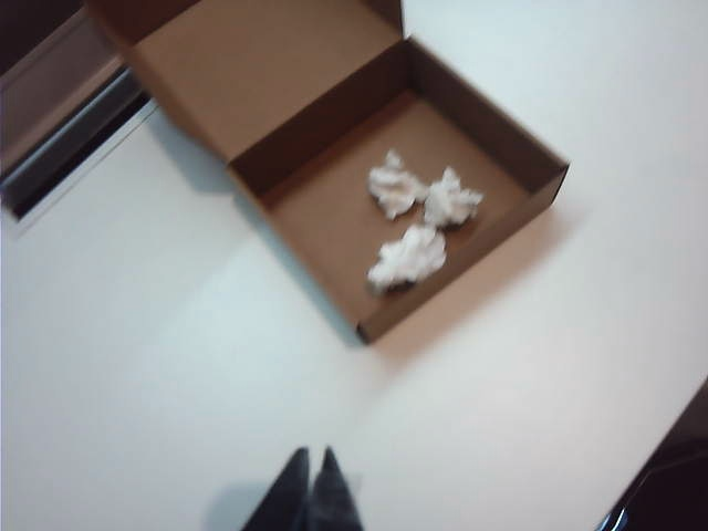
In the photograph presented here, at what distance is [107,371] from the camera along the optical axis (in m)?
0.440

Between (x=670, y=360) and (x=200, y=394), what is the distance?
1.214 ft

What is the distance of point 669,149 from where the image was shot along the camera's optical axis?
1.434 feet

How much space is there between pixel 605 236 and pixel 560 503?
8.33 inches

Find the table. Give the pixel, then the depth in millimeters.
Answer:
(167,366), 433 millimeters

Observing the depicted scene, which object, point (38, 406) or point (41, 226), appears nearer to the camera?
point (38, 406)

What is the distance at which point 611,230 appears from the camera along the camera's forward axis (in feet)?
1.375

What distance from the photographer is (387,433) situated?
38.8cm

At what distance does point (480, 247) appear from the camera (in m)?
0.392

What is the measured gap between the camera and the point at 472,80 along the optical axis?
19.38 inches

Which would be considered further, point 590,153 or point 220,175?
point 220,175

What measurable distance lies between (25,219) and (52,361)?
0.158m

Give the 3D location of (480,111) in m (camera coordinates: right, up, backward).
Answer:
(0.099, 0.131, -0.423)

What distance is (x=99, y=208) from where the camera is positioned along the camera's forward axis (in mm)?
502

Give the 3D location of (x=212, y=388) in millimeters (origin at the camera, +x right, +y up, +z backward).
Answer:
(-126, -102, -421)

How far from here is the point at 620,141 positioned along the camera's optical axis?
44.6 centimetres

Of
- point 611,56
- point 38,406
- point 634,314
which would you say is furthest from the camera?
point 611,56

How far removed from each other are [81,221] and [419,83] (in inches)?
14.08

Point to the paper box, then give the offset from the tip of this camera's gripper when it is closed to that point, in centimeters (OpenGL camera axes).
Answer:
[487, 145], offset (12.0, 14.7, -35.6)
